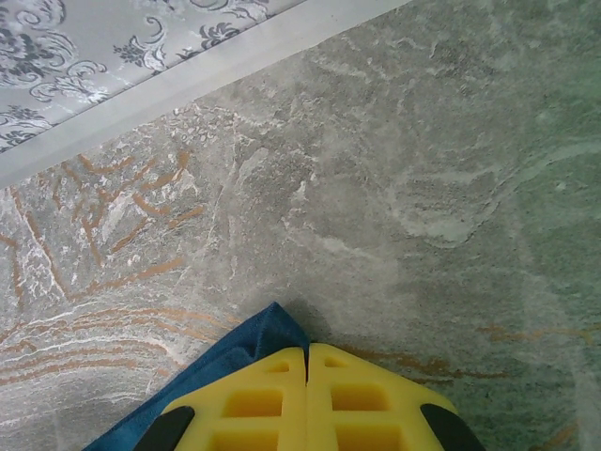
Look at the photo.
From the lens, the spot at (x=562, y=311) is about 7.9 centimeters away.
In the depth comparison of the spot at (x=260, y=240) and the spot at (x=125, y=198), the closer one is the spot at (x=260, y=240).
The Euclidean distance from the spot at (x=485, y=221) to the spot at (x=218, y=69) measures 10.2 centimeters.
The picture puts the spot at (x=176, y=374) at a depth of 11.2 centimeters.
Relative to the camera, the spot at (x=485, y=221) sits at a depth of 8.6 centimeters.
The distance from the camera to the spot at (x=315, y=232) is 10.1 centimeters.
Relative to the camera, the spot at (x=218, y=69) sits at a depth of 13.2 centimeters.
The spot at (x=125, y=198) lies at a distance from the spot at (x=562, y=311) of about 13.1 centimeters.
